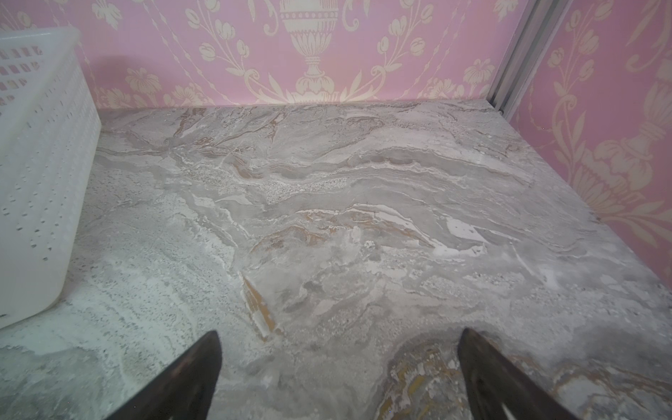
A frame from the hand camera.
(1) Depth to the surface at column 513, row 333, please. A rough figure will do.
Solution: roughly 167 millimetres
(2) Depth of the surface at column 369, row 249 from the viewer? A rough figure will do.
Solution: roughly 212 millimetres
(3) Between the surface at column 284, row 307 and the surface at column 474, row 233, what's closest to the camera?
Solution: the surface at column 284, row 307
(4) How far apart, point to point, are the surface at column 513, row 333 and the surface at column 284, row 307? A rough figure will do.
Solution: roughly 163 millimetres
